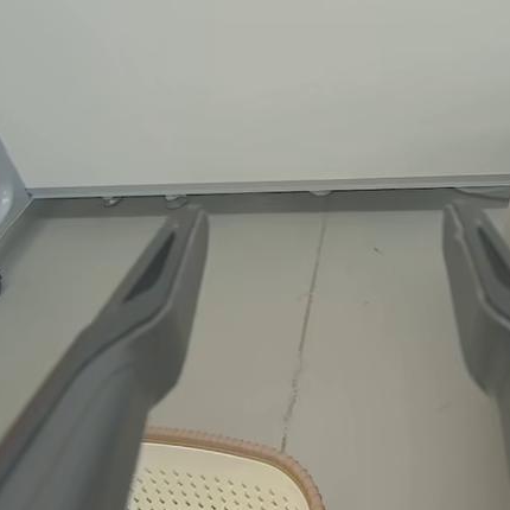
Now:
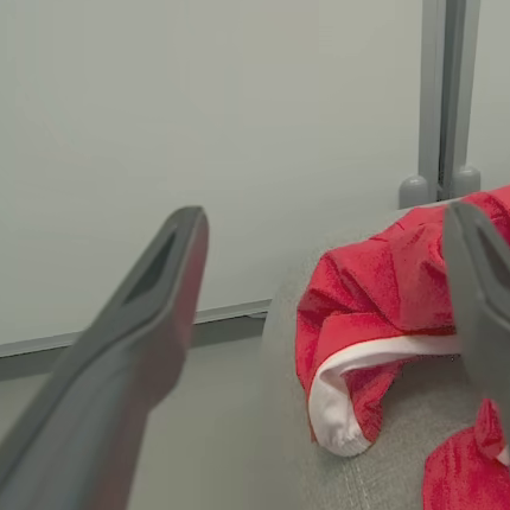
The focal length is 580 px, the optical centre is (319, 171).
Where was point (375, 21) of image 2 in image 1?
out of view
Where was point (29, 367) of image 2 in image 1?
[261, 206]
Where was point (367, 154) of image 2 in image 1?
out of view
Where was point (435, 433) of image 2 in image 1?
out of view
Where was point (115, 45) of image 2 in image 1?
out of view
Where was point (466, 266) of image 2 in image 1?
on the gripper
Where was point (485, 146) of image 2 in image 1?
out of view
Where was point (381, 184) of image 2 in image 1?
out of view
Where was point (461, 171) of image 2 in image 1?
out of view
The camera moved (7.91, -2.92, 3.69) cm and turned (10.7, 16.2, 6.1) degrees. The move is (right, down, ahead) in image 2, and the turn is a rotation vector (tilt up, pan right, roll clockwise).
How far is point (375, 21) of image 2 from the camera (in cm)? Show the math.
In image 1: out of view, so can't triangulate
Depth by eye ≈ 68.5 cm
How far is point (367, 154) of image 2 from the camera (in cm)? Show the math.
In image 1: out of view, so can't triangulate
Depth by eye ≈ 76.0 cm
